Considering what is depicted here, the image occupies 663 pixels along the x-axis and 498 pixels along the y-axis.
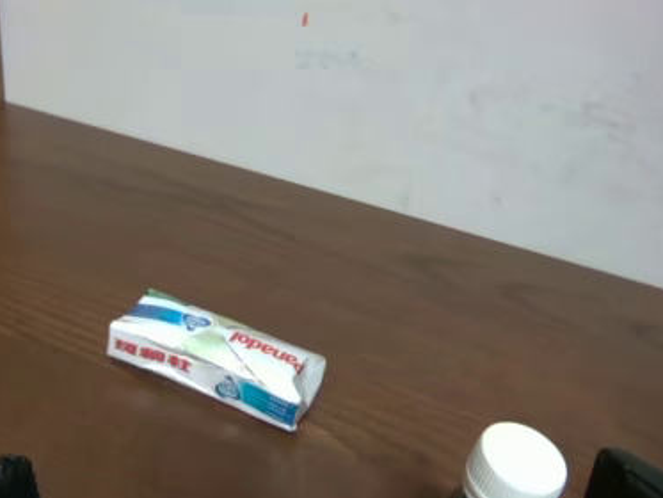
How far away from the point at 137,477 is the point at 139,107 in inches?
18.21

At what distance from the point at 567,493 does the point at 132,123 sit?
55.5 cm

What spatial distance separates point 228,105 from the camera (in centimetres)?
61.0

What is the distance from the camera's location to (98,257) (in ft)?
1.44

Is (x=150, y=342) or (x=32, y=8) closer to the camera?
(x=150, y=342)

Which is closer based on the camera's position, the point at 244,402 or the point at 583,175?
the point at 244,402

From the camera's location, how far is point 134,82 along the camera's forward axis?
2.046 feet

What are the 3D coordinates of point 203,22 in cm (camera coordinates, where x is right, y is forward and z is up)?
(-12.8, 57.9, 22.5)

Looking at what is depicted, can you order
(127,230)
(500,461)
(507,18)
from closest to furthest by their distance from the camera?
(500,461), (127,230), (507,18)

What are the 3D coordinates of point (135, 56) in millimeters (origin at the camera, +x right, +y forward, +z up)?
(-208, 610, 204)

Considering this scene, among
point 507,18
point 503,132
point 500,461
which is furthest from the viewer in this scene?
point 503,132

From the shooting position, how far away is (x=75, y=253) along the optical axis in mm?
436

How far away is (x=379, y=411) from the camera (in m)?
0.35

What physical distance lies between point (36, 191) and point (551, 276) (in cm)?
48.7

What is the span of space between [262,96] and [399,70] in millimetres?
141

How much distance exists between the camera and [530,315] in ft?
1.62

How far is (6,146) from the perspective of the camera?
0.58 m

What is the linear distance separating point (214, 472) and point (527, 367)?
0.25 m

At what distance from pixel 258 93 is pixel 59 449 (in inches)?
16.33

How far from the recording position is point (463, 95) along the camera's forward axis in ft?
1.82

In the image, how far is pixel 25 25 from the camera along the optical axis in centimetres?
62.5

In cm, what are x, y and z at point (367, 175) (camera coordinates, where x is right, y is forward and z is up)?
(3.6, 60.8, 7.6)
